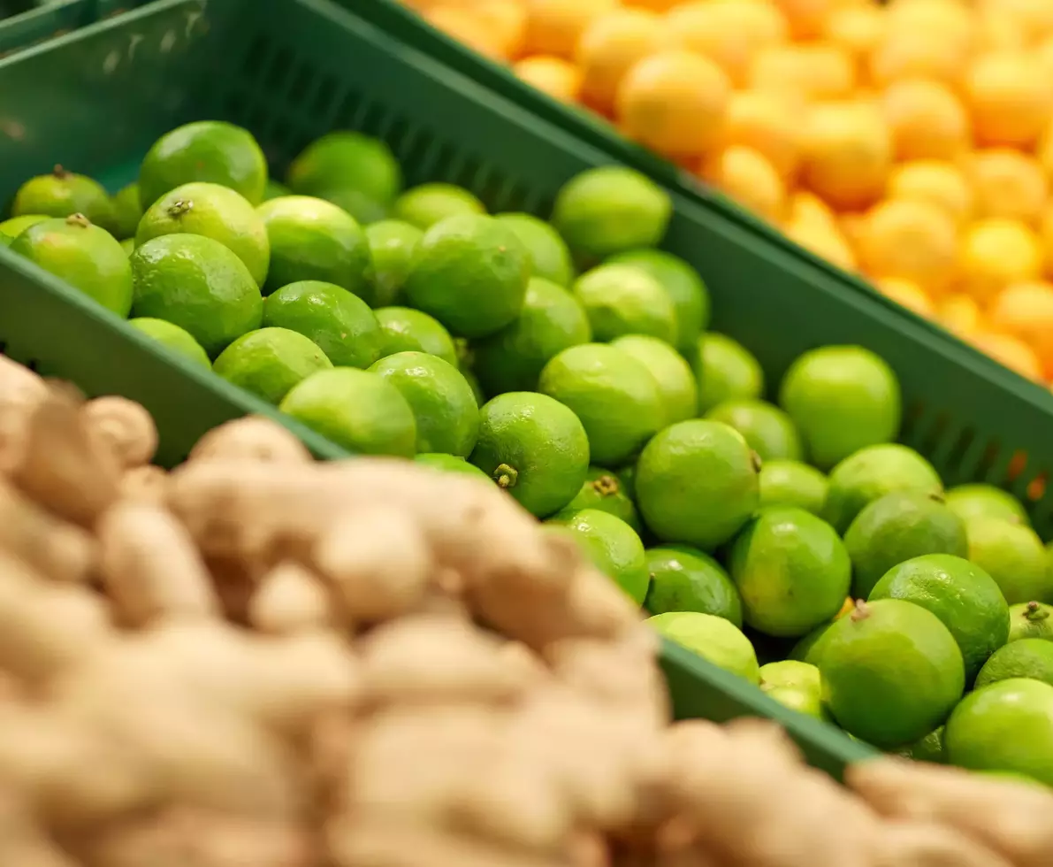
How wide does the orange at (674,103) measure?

Around 6.2 centimeters, I'd say.

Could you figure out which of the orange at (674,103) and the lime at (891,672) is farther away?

That's the orange.

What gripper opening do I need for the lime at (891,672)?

It measures about 5.6 centimeters.

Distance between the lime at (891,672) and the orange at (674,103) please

It comes to 39.8 centimeters.

